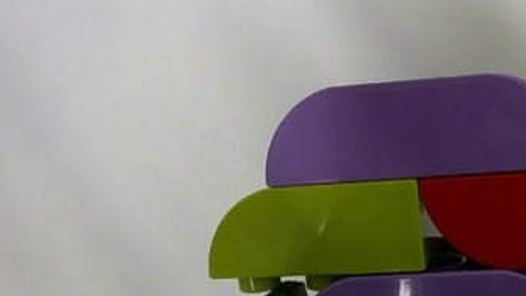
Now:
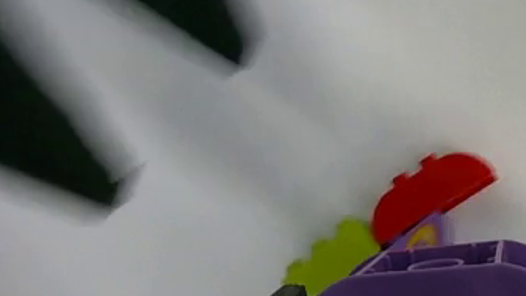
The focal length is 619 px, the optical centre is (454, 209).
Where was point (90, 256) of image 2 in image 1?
[131, 122]
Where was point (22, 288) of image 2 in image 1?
[49, 141]
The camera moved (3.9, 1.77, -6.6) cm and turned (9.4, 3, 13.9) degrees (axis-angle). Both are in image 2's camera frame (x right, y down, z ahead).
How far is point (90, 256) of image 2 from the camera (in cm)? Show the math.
Match in image 1: (131, 122)
Lens distortion: small
With the camera's turn undone = (131, 122) rotated by (-9.4, -3, -13.9) degrees = (89, 308)
Parallax in y = 308 - 256 = 52 px
Pixels from centre = 308 - 209 = 99 px
Depth = (focal length · move down - pixels from centre · move ahead) / parallax = (619 · 1.77 - 99 · (-6.6)) / 52 = (1095.63 - (-653.4)) / 52 = 1749.03 / 52 = 33.6 cm
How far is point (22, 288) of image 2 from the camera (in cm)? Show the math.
Match in image 1: (49, 141)
Lens distortion: too large to triangulate
Depth by eye ≈ 33.7 cm
